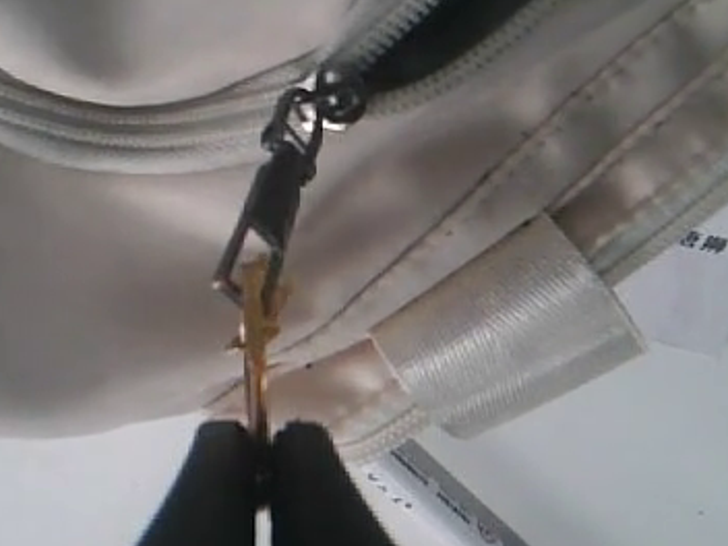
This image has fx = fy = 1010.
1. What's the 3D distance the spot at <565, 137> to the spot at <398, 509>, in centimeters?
approx. 18.5 cm
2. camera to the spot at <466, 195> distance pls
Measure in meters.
approx. 0.184 m
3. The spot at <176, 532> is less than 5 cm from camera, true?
no
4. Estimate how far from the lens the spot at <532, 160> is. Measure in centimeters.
approx. 18.3 cm
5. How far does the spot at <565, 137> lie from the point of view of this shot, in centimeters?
approx. 18.3 cm
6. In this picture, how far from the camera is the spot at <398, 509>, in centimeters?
approx. 33.6 cm
